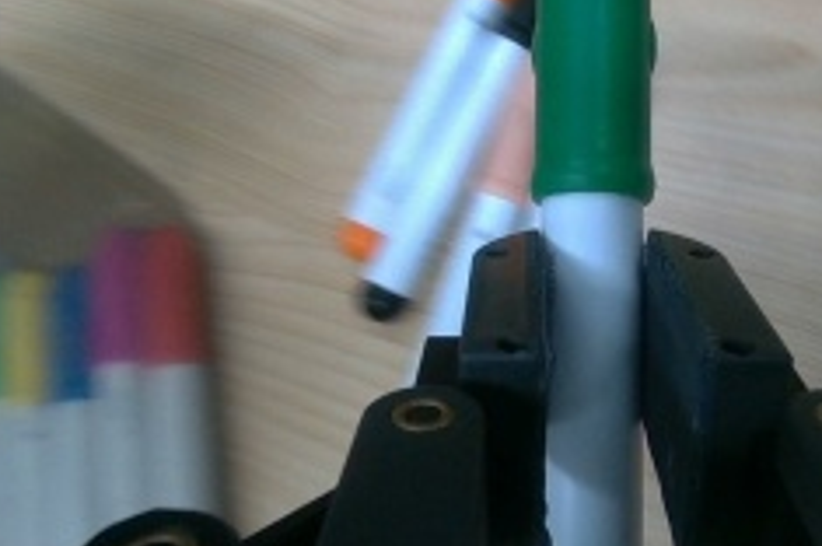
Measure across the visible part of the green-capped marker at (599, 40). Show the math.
True span ~ 1.5 cm
Edges: (533, 39), (652, 42)
Span in pixels = sqrt((652 - 533)**2 + (42 - 39)**2) = 119 px
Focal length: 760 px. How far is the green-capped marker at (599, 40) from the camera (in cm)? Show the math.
Distance from the camera = focal length * true span / span in pixels = 760 * 1.5 / 119 = 9.6 cm
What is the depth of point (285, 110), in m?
0.261
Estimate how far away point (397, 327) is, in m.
0.225
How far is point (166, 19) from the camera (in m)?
0.291
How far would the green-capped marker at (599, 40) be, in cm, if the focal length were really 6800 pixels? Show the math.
Distance from the camera = focal length * true span / span in pixels = 6800 * 1.5 / 119 = 85.7 cm
